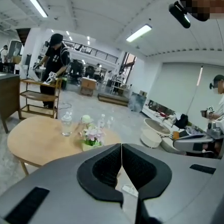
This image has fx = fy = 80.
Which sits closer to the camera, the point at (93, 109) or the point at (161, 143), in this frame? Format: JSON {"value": "point at (161, 143)"}
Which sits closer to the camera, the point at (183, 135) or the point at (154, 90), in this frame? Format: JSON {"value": "point at (183, 135)"}
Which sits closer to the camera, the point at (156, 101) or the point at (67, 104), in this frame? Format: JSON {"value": "point at (67, 104)"}
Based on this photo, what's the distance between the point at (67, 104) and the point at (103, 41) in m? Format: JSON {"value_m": 3.00}
